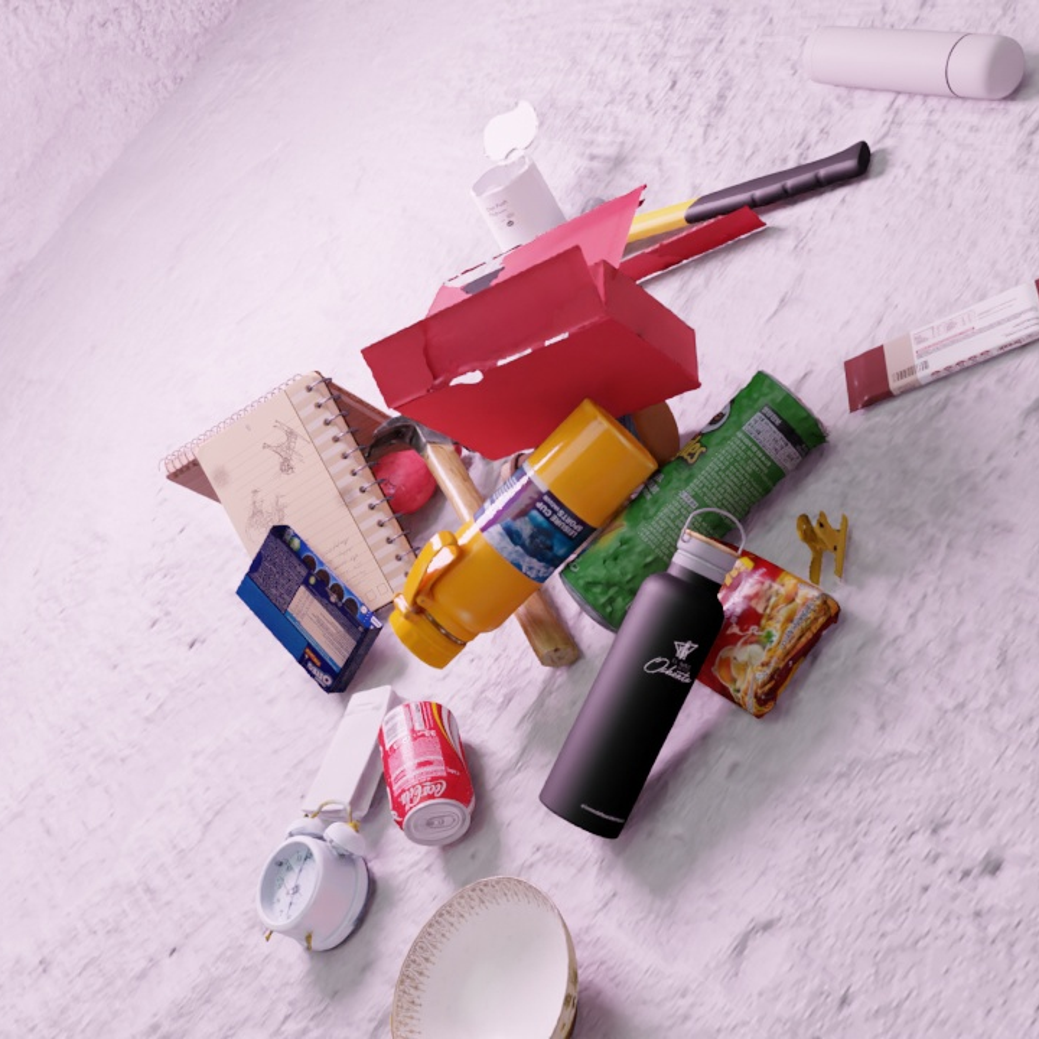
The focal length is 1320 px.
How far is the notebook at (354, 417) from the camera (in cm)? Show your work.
Opposite edges: (168, 479), (380, 409)
True size across the view ≈ 22.8 cm
Size in pixels = √((380 - 168)² + (479 - 409)²) = 223 px
Depth = focal length · true size / size in pixels = 1320 · 22.8 / 223 = 135.0 cm
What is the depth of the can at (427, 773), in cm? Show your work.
Opposite edges: (410, 701), (443, 845)
True size across the view ≈ 11.4 cm
Size in pixels = √((443 - 410)² + (845 - 701)²) = 148 px
Depth = focal length · true size / size in pixels = 1320 · 11.4 / 148 = 101.7 cm
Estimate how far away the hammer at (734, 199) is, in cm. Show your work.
Opposite edges: (627, 236), (871, 155)
True size across the view ≈ 24.3 cm
Size in pixels = √((871 - 627)² + (236 - 155)²) = 257 px
Depth = focal length · true size / size in pixels = 1320 · 24.3 / 257 = 124.8 cm
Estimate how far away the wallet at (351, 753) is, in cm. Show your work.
Opposite edges: (390, 686), (329, 818)
True size across the view ≈ 12.3 cm
Size in pixels = √((390 - 329)² + (818 - 686)²) = 145 px
Depth = focal length · true size / size in pixels = 1320 · 12.3 / 145 = 112.0 cm
